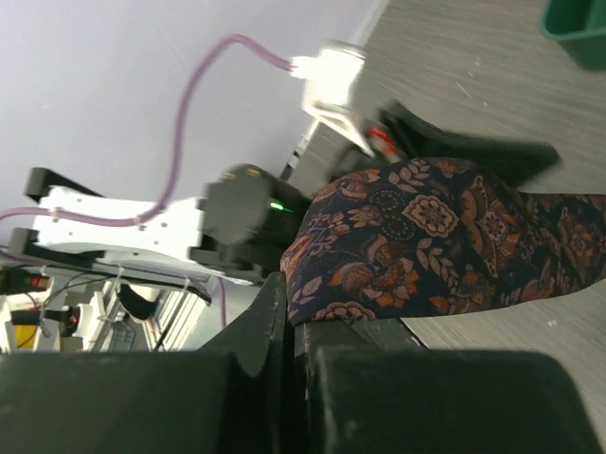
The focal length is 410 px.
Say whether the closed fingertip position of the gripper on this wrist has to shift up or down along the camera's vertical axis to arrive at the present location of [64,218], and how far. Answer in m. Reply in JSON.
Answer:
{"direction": "up", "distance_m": 0.028}

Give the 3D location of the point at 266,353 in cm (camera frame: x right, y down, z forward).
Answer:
(-0.7, 2.3, 7.5)

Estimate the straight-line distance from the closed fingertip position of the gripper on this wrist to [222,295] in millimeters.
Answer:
750

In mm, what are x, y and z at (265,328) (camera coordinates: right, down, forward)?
(-8, 23, 91)

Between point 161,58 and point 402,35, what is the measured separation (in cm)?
39.5

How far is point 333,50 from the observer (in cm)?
25.9

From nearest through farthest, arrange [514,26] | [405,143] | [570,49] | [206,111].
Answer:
[405,143] → [570,49] → [514,26] → [206,111]

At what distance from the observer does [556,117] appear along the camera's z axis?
0.45 meters

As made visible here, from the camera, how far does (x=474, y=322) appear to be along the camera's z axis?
0.47m

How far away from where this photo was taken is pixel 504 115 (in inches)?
19.59

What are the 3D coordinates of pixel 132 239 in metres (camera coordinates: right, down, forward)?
(-0.159, 0.012, 0.379)

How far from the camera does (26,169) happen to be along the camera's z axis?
2.184ft

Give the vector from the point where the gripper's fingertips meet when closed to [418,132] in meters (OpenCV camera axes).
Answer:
(0.080, -0.082, 0.121)

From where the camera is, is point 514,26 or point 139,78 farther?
point 139,78

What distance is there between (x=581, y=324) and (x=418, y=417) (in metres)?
0.45

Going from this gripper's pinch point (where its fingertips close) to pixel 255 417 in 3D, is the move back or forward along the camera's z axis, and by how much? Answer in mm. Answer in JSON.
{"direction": "back", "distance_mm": 99}

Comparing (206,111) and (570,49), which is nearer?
(570,49)

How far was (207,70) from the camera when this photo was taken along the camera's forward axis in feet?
2.37

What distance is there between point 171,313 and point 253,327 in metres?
1.01

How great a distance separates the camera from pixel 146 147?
29.12 inches

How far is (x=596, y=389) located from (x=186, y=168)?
70.5cm

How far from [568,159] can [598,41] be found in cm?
11.5

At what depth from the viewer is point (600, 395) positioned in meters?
0.36

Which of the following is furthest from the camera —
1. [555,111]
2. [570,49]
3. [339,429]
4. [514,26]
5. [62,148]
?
[62,148]

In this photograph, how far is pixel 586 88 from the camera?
1.426 ft

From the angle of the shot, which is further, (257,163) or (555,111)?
(257,163)

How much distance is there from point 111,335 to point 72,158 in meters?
0.80
